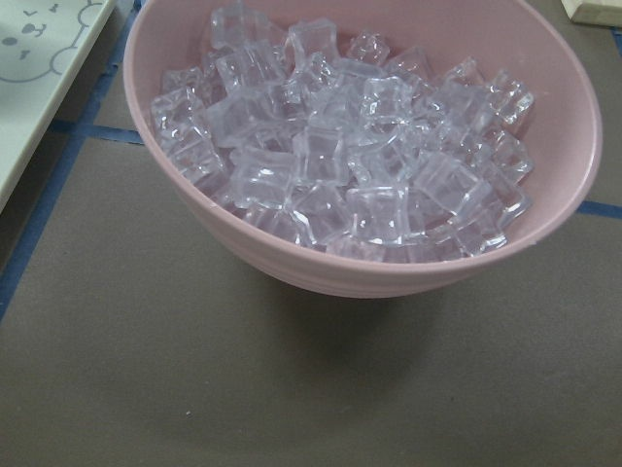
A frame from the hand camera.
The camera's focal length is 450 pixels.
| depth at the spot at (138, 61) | 7 in. |
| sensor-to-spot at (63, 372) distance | 8 in. |
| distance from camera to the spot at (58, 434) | 8 in. |
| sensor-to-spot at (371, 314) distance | 9 in. |
